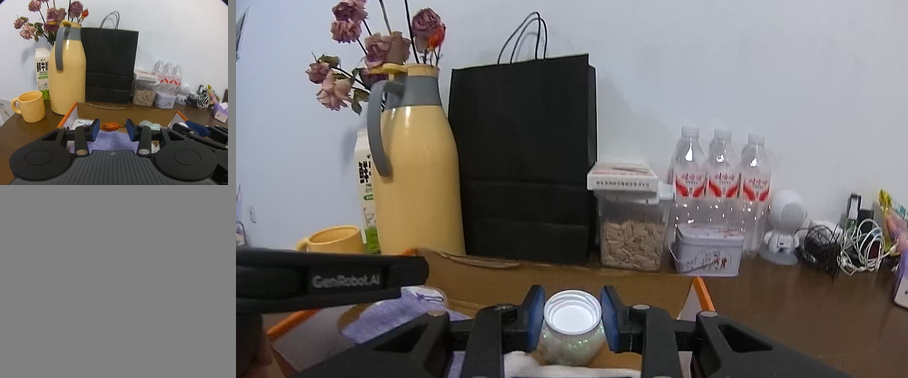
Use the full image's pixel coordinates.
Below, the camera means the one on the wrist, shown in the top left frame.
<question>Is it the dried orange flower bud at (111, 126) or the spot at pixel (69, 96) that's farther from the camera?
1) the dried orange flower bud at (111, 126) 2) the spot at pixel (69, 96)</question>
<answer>2</answer>
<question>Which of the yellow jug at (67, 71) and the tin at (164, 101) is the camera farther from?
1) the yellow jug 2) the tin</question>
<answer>2</answer>
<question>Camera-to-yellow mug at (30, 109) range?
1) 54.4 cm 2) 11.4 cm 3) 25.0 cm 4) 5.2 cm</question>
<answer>3</answer>
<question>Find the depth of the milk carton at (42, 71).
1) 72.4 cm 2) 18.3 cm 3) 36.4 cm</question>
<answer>3</answer>
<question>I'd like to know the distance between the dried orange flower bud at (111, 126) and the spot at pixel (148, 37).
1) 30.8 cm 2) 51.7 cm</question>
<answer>2</answer>
